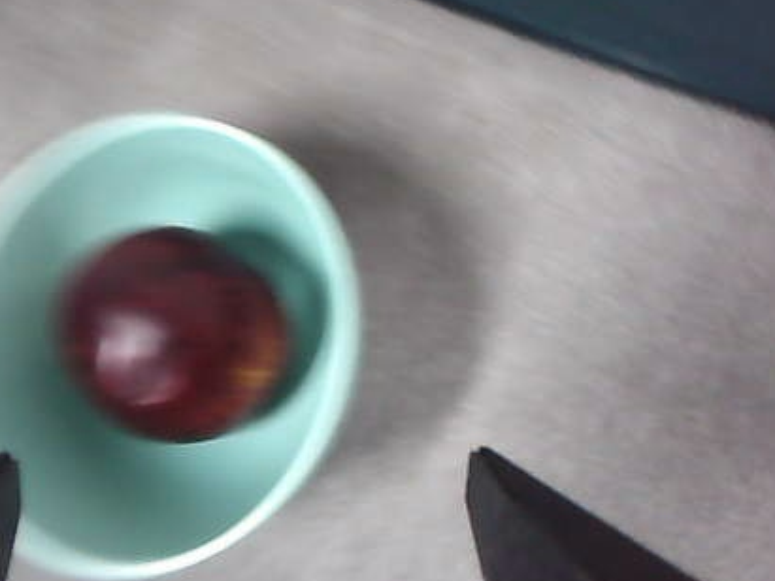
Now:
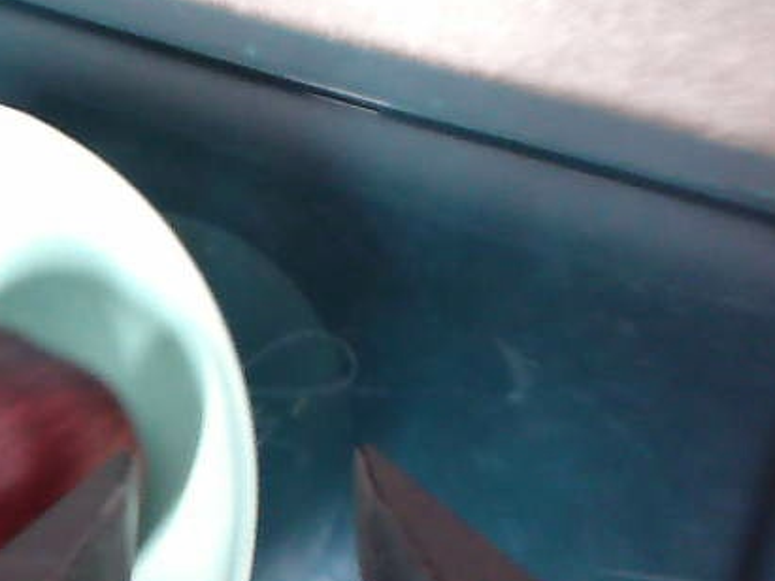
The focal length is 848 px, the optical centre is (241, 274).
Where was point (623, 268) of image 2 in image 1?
out of view
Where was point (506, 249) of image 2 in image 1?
out of view
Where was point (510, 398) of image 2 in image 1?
out of view
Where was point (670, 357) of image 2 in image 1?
out of view
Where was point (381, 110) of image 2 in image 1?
out of view
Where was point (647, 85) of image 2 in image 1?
out of view
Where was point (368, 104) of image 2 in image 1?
out of view
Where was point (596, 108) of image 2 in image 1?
out of view
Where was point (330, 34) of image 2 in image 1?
out of view
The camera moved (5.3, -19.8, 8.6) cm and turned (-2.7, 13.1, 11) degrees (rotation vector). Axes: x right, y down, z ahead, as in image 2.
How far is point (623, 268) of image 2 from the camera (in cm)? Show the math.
In image 1: out of view, so can't triangulate
Depth: about 15.9 cm
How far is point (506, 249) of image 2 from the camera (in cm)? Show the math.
In image 1: out of view, so can't triangulate
Depth: about 16.4 cm
